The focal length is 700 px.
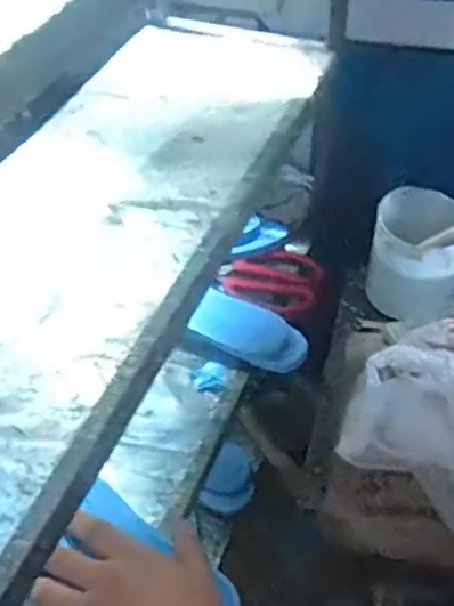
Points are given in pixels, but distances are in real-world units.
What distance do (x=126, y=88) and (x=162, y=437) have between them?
1.032 feet

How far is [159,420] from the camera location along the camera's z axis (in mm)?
605

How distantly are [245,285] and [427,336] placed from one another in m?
0.203

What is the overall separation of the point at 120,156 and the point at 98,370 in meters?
0.236

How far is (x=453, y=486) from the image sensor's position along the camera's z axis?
1.660 ft

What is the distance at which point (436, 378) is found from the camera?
0.543 metres

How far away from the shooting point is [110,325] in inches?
16.90

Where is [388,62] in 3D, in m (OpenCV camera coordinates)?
(0.184, -0.272, 0.824)

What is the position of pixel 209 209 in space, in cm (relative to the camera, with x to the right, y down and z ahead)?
(-1.3, -6.6, 51.1)

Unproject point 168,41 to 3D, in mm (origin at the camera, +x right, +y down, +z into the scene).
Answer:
(-57, -253, 712)

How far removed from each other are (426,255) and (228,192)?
21.3 centimetres

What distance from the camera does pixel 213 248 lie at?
0.483 meters

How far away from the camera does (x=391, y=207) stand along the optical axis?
2.156ft

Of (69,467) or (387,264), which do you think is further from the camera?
(387,264)

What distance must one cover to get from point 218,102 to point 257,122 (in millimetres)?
57

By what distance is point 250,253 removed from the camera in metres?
0.754

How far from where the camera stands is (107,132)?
60.2 cm

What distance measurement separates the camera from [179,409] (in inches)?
24.31

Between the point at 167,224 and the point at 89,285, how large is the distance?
0.255 ft

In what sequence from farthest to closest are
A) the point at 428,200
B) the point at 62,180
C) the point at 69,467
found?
the point at 428,200 > the point at 62,180 > the point at 69,467

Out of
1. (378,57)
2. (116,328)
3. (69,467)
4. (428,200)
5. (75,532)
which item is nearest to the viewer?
(69,467)

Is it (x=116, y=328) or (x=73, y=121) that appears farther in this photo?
(x=73, y=121)

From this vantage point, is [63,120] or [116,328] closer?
[116,328]
